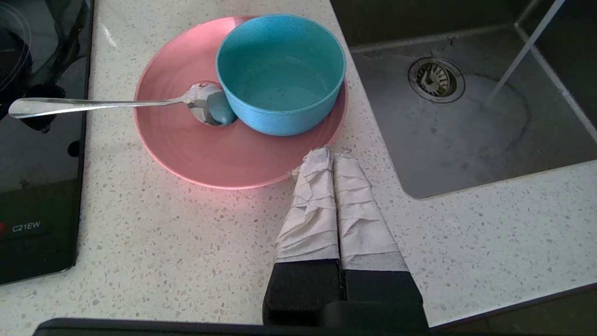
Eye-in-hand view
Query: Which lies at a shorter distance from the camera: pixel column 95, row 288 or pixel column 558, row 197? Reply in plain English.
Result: In the depth comparison of pixel column 95, row 288 and pixel column 558, row 197, the closer one is pixel column 95, row 288.
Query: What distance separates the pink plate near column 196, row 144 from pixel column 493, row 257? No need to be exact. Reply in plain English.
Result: The distance of the pink plate near column 196, row 144 from pixel column 493, row 257 is about 28 cm.
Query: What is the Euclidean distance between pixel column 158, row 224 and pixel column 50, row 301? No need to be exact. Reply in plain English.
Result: From pixel column 158, row 224 to pixel column 50, row 301 it is 10 cm.
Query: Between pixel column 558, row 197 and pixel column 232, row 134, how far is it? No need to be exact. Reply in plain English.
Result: Pixel column 232, row 134 and pixel column 558, row 197 sit about 31 cm from each other.
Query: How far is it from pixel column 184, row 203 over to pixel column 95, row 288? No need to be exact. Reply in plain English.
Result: Pixel column 184, row 203 and pixel column 95, row 288 are 10 cm apart.
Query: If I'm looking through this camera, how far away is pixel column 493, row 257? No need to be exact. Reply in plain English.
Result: The scene depth at pixel column 493, row 257 is 26 cm.
